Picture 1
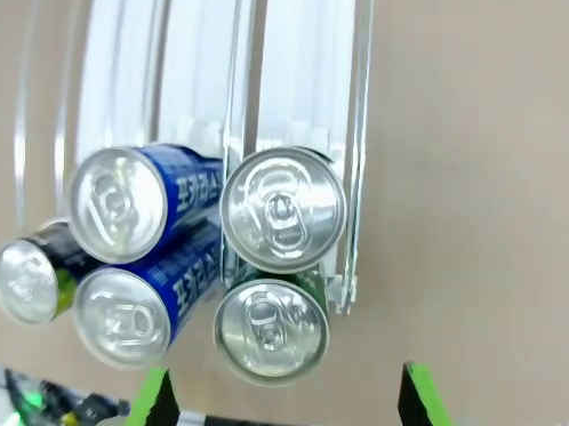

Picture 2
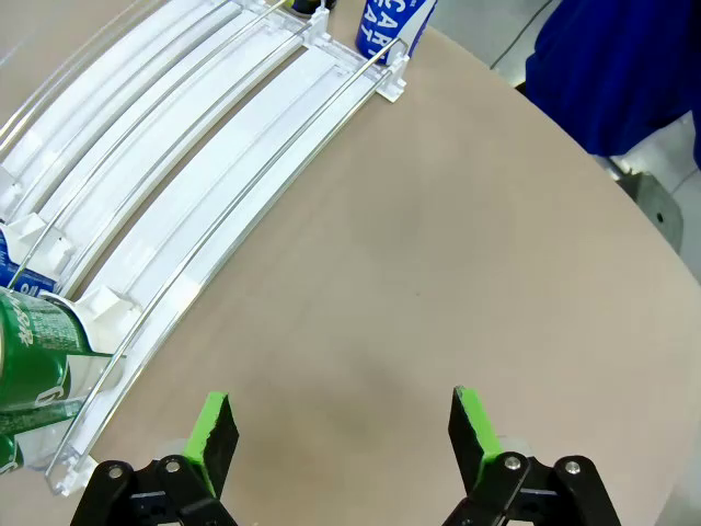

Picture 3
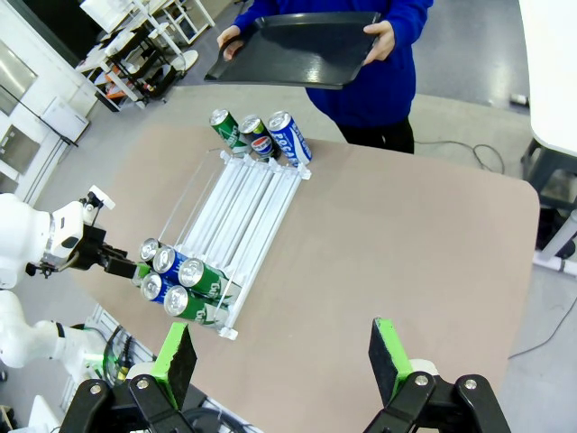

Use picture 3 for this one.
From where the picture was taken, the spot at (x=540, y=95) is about 56.6 centimetres away.
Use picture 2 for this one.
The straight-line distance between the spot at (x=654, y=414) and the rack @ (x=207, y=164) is 44.6 centimetres.
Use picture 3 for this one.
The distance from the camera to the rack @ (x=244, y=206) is 72.2 centimetres.
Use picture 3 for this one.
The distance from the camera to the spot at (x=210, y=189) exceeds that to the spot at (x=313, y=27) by 19.6 centimetres.
